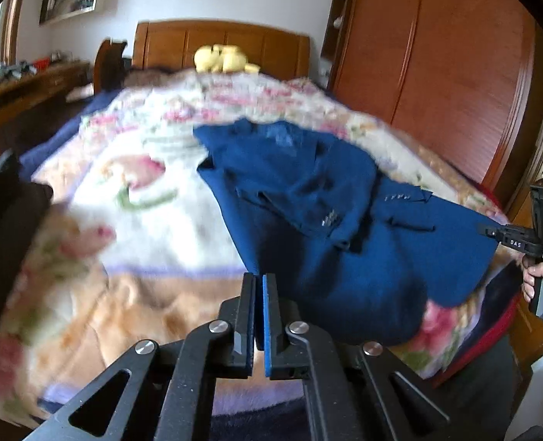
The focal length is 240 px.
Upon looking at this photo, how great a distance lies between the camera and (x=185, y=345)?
0.214 ft

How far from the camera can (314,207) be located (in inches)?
13.88

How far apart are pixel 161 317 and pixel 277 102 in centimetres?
109.3

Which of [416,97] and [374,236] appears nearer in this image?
[374,236]

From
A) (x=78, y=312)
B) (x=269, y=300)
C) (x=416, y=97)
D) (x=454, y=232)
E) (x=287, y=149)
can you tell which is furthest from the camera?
(x=416, y=97)

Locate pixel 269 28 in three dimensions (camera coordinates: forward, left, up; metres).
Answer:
(1.465, -0.004, 1.554)

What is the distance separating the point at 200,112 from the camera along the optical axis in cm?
73.4

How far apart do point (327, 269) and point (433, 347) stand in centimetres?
16.7

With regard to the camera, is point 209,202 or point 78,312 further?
point 209,202

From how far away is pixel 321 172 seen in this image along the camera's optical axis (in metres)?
0.457

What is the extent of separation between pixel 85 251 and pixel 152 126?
0.492 metres

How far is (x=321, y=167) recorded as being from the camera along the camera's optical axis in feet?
1.571

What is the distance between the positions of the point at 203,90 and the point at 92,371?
1283 mm

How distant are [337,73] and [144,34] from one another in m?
1.513

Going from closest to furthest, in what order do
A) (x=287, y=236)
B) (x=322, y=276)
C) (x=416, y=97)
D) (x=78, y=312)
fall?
(x=78, y=312) → (x=322, y=276) → (x=287, y=236) → (x=416, y=97)

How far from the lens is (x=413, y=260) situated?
296mm

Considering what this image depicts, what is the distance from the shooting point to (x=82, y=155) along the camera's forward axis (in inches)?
16.05

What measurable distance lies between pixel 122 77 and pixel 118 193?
52.12 inches

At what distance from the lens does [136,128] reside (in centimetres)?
57.2

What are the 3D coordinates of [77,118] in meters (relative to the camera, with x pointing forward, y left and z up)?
(0.596, 0.710, 0.381)

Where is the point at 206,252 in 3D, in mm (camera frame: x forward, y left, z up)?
(271, 77, -38)

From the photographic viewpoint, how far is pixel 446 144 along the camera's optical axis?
2.692 feet
